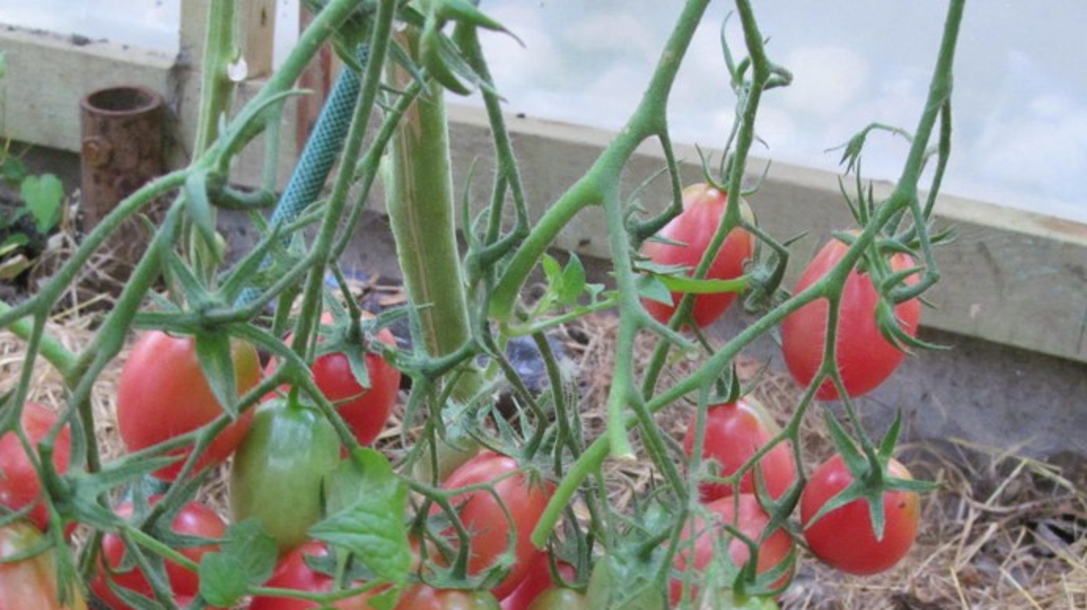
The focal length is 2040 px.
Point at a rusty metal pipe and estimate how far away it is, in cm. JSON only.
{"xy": [120, 161], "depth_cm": 135.8}
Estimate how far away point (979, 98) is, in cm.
123.8
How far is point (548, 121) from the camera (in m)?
1.31
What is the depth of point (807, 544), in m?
0.63
